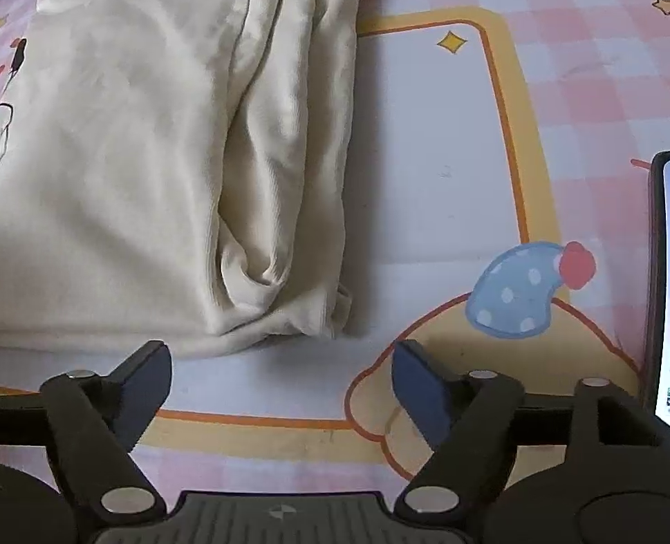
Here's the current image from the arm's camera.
The depth of the spot at (340, 121) is 20.2 cm.
Going straight from the spot at (340, 121) to the spot at (372, 86) covers 3.3 cm.
From where the picture was taken, the spot at (496, 156) is about 18.9 cm away.
Subtracting the depth of the spot at (372, 86) from that of the spot at (23, 113) gives 4.1 cm.
The distance separating the spot at (516, 358) and the spot at (496, 156) is roughly 7.9 cm.
Behind the spot at (516, 358), at a greater camera distance, sits the spot at (76, 47), by 10.8 cm.
Along the camera's viewing axis, the spot at (253, 251) is 17.5 cm out.
The spot at (76, 47) lies at a distance from the spot at (253, 251) of about 20.2 cm.
